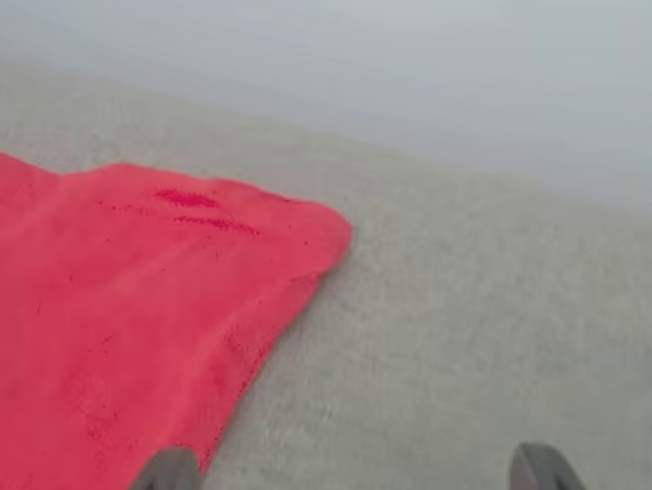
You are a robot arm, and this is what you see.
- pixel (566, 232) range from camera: 10.6 in
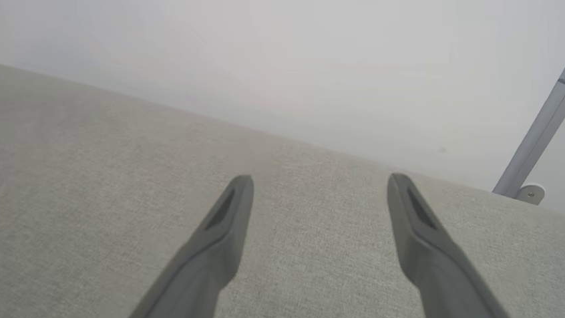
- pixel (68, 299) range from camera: 9.0 in
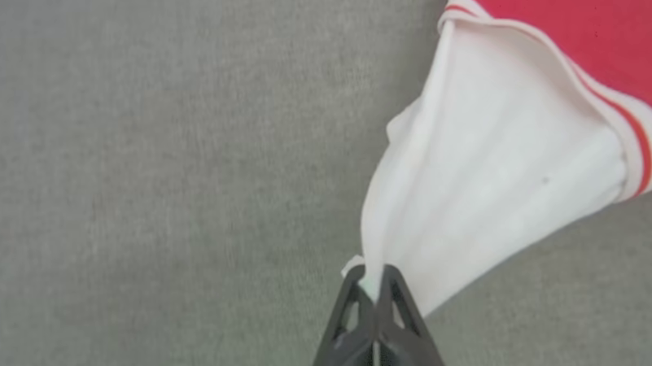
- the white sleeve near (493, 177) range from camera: 5.8 in
